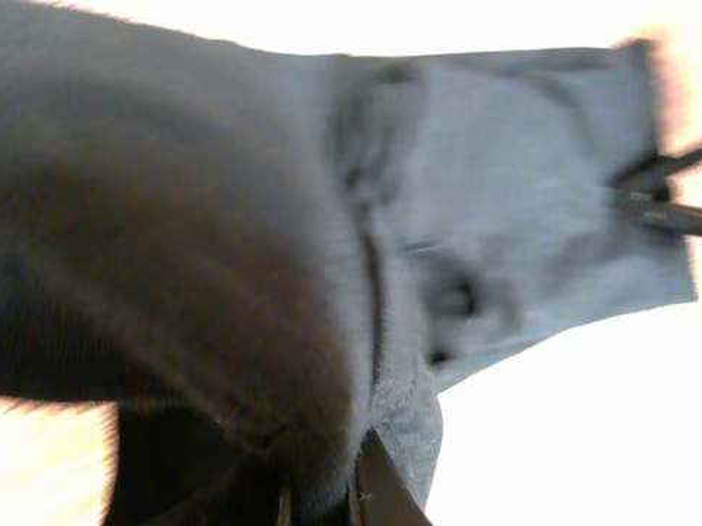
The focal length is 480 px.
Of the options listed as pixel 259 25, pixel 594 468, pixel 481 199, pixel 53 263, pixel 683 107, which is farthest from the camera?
pixel 594 468

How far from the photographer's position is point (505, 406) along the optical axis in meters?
0.295

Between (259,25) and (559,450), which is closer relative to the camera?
(259,25)

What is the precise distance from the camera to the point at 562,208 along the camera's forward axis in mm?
279

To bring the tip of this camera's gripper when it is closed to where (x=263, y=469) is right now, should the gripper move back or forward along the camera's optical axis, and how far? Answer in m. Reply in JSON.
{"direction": "back", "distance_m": 0.028}

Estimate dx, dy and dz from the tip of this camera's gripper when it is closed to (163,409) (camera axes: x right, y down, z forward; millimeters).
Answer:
(-70, 25, 93)

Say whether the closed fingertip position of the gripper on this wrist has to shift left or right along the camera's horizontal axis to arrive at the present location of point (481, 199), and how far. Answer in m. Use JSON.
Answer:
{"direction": "right", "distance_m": 0.077}

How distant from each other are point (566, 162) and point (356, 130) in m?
0.128

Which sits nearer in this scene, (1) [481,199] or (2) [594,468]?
(1) [481,199]

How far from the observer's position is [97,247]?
0.172 metres

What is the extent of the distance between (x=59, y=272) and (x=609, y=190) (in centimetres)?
28.8

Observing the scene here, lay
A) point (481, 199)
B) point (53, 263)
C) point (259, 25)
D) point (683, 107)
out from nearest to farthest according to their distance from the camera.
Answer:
point (53, 263)
point (259, 25)
point (481, 199)
point (683, 107)

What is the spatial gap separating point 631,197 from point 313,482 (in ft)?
0.859

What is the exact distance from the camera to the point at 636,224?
291mm

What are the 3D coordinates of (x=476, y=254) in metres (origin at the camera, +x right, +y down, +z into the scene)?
(0.068, -0.004, 0.263)

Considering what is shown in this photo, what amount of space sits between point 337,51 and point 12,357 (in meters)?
0.199

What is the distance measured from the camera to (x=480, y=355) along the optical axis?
0.893ft

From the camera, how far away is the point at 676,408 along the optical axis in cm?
33.0

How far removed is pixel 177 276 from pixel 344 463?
0.412 ft

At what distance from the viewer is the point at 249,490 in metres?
0.062

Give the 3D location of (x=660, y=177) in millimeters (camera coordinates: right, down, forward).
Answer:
(158, -44, 249)

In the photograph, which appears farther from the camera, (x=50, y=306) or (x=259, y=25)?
(x=259, y=25)

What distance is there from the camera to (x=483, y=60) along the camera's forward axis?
0.266 metres

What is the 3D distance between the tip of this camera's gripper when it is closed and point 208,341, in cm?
9.2

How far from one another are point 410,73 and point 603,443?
26.5cm

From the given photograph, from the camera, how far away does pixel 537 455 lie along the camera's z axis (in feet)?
1.005

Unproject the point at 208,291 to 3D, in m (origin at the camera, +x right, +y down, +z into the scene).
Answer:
(-0.054, 0.011, 0.178)
